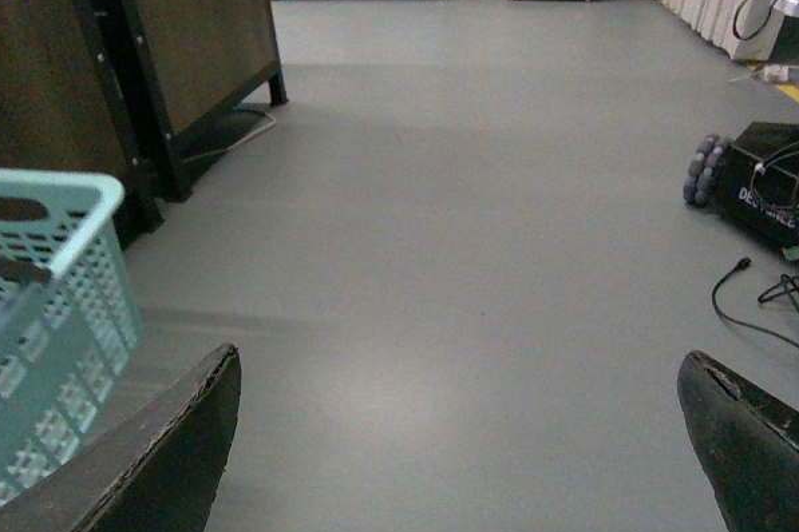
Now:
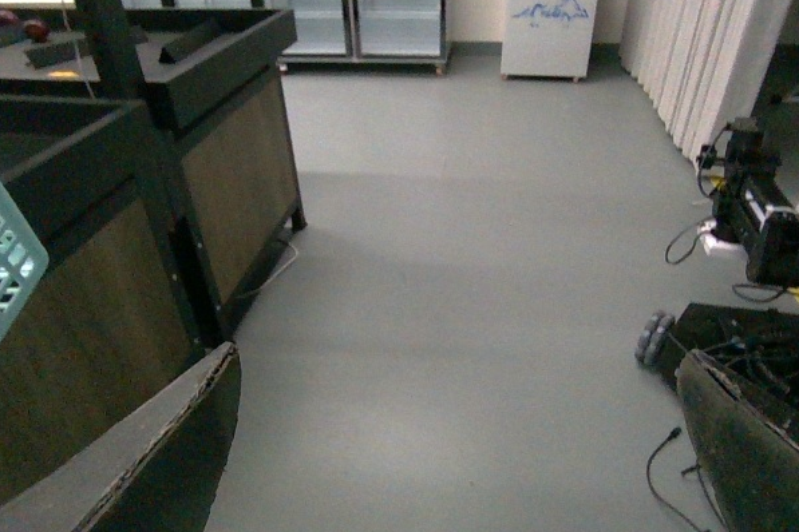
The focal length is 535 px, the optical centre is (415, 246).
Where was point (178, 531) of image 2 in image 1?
on the gripper
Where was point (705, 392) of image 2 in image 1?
on the gripper
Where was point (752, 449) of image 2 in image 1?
on the gripper
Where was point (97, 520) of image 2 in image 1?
on the gripper
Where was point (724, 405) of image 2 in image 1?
on the gripper
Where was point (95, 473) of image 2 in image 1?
on the gripper
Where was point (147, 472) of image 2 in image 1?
on the gripper
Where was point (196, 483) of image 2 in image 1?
on the gripper
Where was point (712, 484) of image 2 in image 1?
on the gripper
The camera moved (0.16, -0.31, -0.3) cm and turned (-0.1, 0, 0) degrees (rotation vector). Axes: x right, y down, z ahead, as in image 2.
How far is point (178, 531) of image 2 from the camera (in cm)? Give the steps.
In image 1: it moves with the camera, so can't triangulate
Depth ≈ 8.0 cm
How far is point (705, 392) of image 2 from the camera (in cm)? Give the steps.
In image 1: it moves with the camera, so can't triangulate
Depth ≈ 9.2 cm
